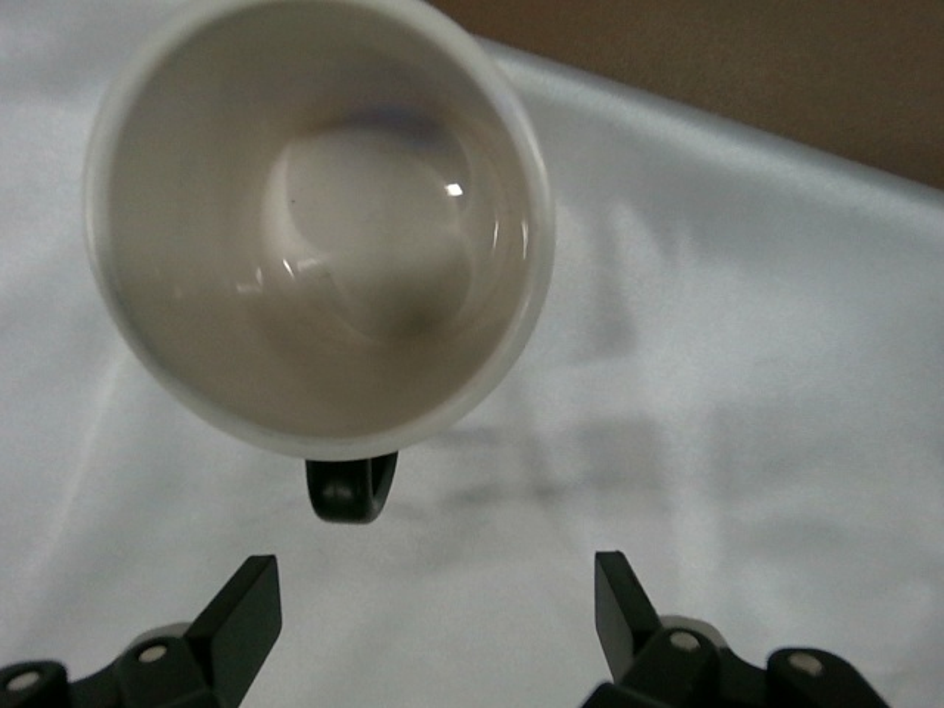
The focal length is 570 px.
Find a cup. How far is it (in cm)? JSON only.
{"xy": [319, 210], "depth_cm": 19.7}
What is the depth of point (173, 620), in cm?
23.5
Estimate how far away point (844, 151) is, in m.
0.191
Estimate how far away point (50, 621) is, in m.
0.236
